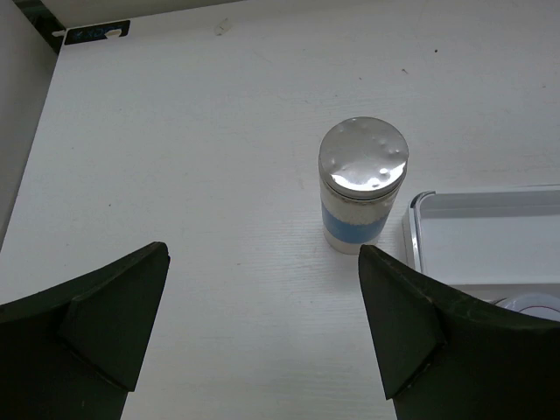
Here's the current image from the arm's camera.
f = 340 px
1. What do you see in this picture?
I see a silver-topped cylindrical container standing on a white surface next to a pale tray, with my dark gripper fingers in the foreground.
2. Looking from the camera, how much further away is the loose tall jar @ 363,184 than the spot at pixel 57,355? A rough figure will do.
5 inches
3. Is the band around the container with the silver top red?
No, the band around it is blue.
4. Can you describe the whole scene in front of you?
I'm looking down at a white surface with a few small marks on it, and my two dark gripper fingers show at the bottom. A cylindrical container with a shiny silver top and a blue band stands right of centre, beside a pale tray at the right edge. Part of a round, pale object shows at the lower right, and there's a dark label or strip near the top-left corner.
